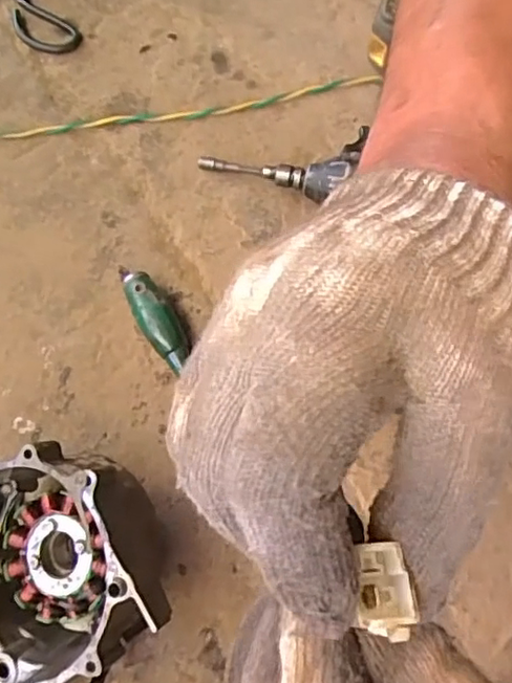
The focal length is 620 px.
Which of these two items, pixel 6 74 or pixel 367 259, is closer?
pixel 367 259

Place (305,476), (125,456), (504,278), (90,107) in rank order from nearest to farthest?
(305,476) → (504,278) → (125,456) → (90,107)

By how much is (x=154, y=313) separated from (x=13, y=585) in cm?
22.9

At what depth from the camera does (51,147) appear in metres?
0.615

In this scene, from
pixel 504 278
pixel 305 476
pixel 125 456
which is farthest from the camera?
pixel 125 456

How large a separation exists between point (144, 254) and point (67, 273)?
0.074 metres

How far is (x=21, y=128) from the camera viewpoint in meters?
0.623

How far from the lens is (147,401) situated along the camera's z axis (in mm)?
540

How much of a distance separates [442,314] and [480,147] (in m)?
0.066

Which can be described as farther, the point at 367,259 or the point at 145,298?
the point at 145,298

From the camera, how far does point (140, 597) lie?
379mm

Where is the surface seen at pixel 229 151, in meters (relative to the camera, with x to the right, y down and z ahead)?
(-0.028, -0.195, 0.621)

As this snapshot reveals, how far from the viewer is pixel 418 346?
162mm

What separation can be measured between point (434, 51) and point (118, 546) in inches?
12.80

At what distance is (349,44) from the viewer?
0.663 meters

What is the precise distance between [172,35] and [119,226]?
0.248m

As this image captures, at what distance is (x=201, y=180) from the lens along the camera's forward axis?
60.7 centimetres

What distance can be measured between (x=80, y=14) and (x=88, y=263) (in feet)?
1.031

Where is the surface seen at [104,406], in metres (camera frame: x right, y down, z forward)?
(-0.131, 0.055, 0.539)

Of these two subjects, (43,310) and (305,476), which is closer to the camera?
(305,476)

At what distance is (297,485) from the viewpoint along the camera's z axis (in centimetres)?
15.0

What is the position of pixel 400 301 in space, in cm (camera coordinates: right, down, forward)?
(3.6, -1.0, 15.7)

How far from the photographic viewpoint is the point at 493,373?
0.171 m
